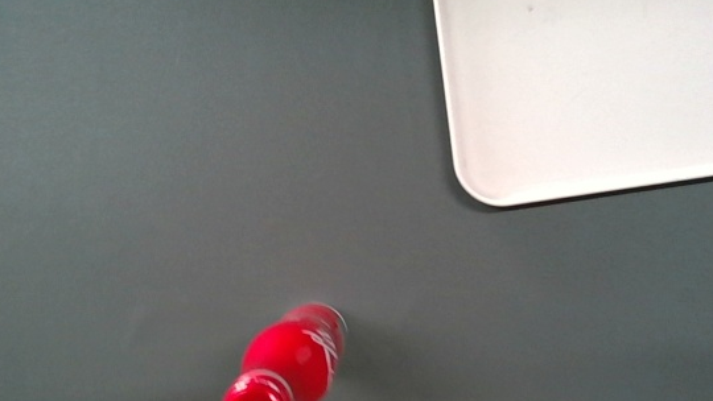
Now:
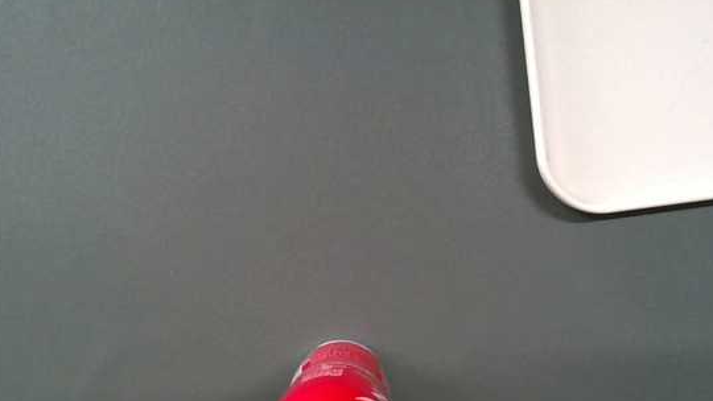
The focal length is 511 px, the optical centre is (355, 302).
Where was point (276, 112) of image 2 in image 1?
[262, 137]
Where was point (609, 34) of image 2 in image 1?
[507, 71]
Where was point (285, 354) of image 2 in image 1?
[272, 312]
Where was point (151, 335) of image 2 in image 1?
[177, 299]
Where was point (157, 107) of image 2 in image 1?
[178, 135]
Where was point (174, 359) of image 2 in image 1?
[194, 316]
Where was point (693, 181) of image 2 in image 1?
[575, 180]
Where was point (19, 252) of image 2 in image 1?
[84, 241]
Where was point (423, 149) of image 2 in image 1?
[369, 161]
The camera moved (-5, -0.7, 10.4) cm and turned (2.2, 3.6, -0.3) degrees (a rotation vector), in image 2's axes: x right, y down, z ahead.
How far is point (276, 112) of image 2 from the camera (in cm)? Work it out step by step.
Match in image 1: (262, 137)
Lens distortion: small
Without the rotation = (262, 137) rotated by (-2.2, -3.6, 0.3) degrees = (231, 156)
Parallax in x = 231 - 276 = -45 px
Pixels from centre = 231 - 355 = -124 px
Depth = (focal length × move right - pixels from centre × move ahead) / parallax = (511 × (-5) - (-124) × 10.4) / (-45) = (-2555 - (-1289.6)) / (-45) = -1265.4 / (-45) = 28.1 cm
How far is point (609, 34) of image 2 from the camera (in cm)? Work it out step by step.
Match in image 1: (507, 71)
Lens distortion: small
Without the rotation = (507, 71) rotated by (-2.2, -3.6, 0.3) degrees = (472, 98)
Parallax in x = 472 - 609 = -137 px
Pixels from centre = 472 - 355 = 117 px
Depth = (focal length × move right - pixels from centre × move ahead) / parallax = (511 × (-5) - 117 × 10.4) / (-137) = (-2555 - 1216.8) / (-137) = -3771.8 / (-137) = 27.5 cm
